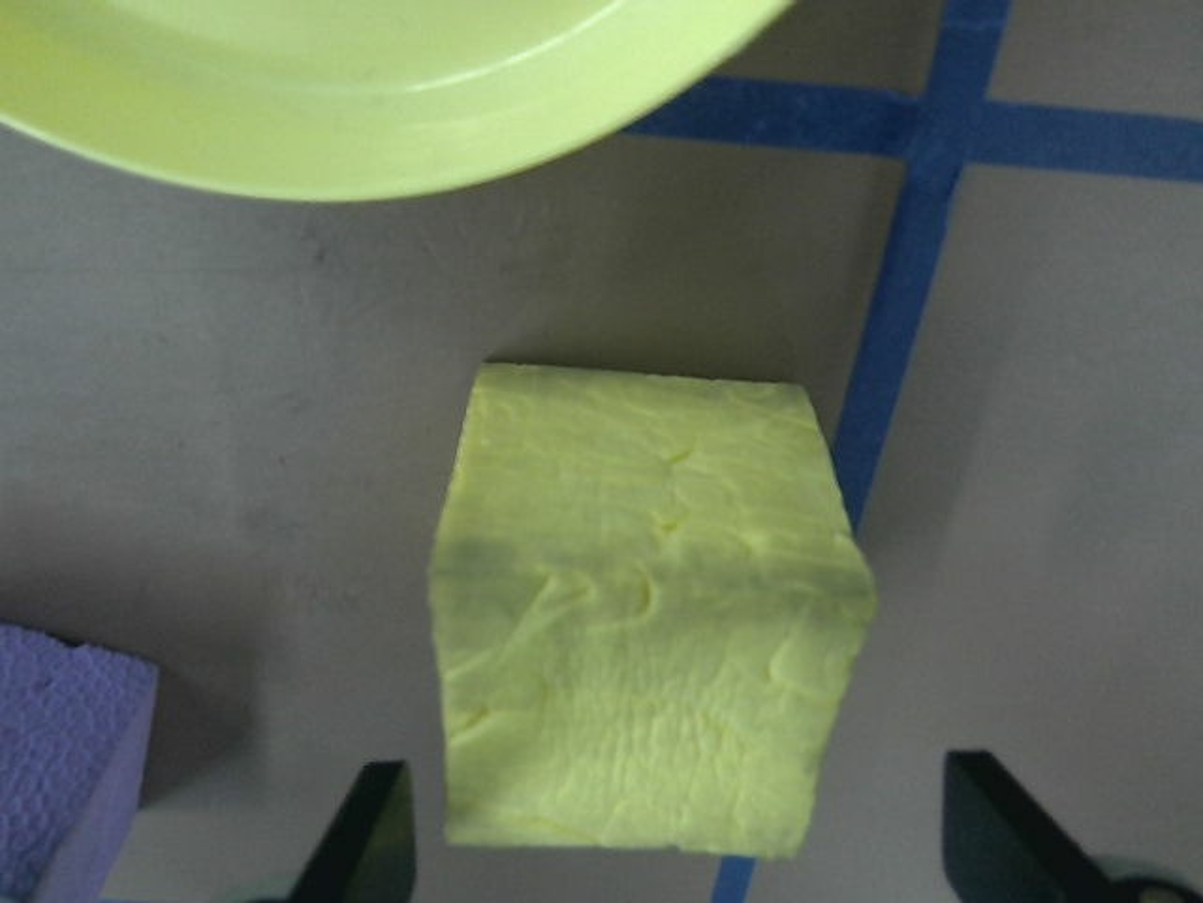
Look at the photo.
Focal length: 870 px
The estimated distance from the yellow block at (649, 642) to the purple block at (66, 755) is 5 inches.
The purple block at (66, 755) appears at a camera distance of 7 inches.
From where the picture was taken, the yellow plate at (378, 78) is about 5 inches away.
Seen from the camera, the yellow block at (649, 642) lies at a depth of 5 inches.
